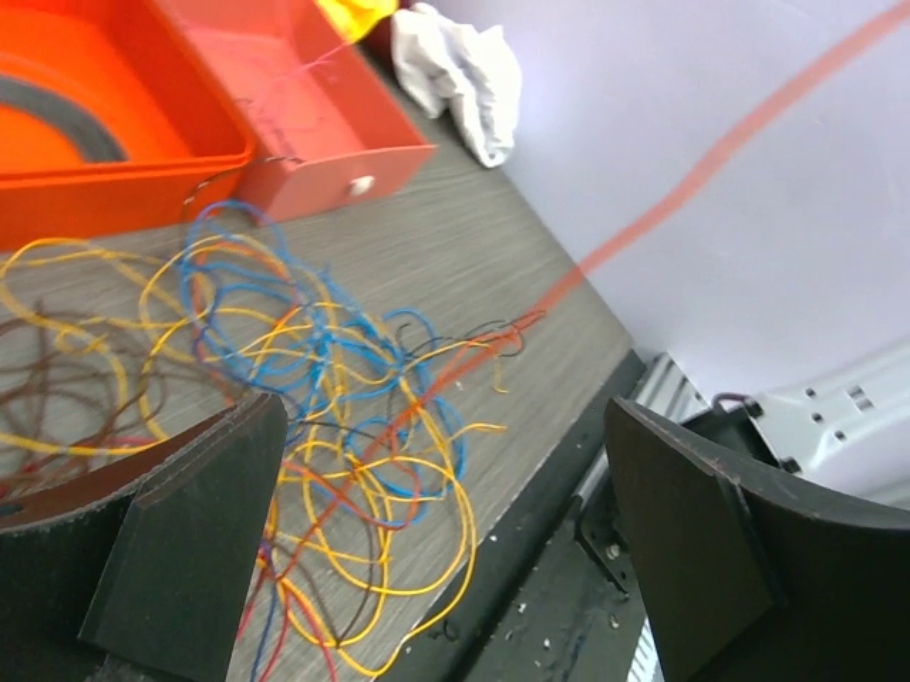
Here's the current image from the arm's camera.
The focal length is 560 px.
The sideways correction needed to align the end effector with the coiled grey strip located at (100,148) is 0.219 metres left.
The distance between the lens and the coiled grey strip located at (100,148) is 0.348 metres.
